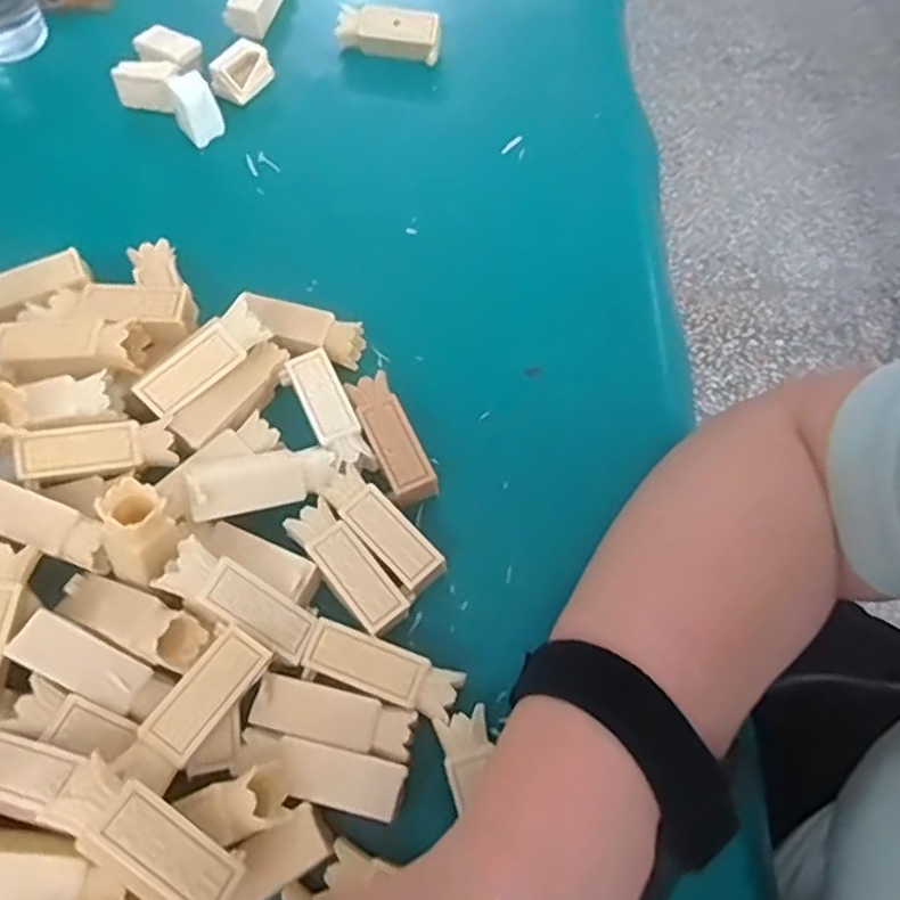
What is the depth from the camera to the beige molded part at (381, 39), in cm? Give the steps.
Edge pixels: (336, 22), (440, 41)
Actual span across the view ≈ 6.5 cm
Span in pixels = √((440 − 336)² + (41 − 22)²) = 106 px
Focal length ≈ 710 px
Distance from the camera = focal length × actual span ÷ span in pixels = 710 × 6.5 ÷ 106 = 43.5 cm
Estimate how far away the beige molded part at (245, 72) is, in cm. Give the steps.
Edge pixels: (215, 93), (266, 49)
Actual span across the view ≈ 4.1 cm
Span in pixels = √((266 − 215)² + (93 − 49)²) = 67 px
Distance from the camera = focal length × actual span ÷ span in pixels = 710 × 4.1 ÷ 67 = 43.4 cm
